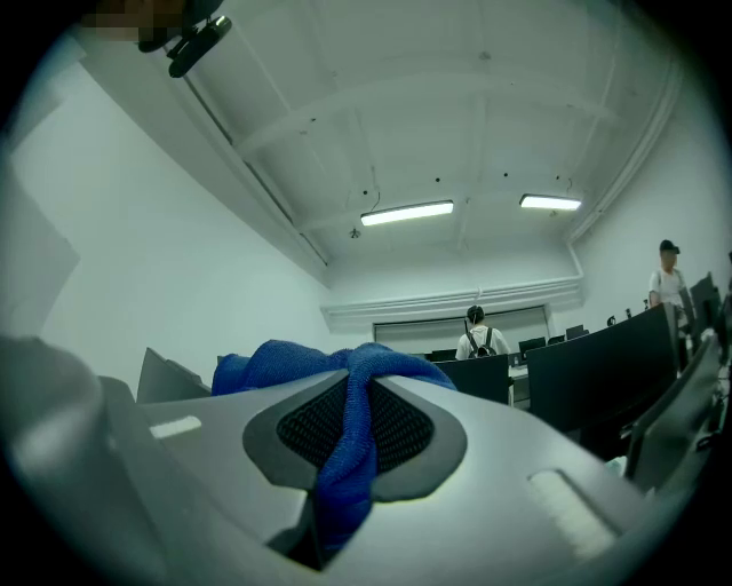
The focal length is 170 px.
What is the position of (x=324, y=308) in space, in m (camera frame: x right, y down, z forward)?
(-0.774, 0.401, 3.197)

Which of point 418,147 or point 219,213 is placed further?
point 418,147

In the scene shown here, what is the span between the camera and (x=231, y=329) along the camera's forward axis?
1.389 meters

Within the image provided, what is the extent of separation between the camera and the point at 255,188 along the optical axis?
1.976 meters

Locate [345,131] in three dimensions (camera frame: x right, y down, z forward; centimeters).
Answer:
(-22.8, -184.8, 162.7)

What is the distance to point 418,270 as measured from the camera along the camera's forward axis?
10.576 feet

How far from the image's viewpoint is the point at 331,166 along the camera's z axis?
207.2 centimetres

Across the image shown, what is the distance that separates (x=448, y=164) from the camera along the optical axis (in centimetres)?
191.8

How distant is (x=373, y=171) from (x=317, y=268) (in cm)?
225.8

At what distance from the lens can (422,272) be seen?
10.423ft

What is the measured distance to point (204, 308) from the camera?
1151 mm

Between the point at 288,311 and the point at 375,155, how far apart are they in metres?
2.408

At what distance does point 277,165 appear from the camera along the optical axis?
1.986 meters

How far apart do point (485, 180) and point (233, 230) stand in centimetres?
334.5

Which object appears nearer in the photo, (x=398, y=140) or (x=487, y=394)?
(x=487, y=394)

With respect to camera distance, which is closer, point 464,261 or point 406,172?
point 406,172

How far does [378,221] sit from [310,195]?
1.240 metres
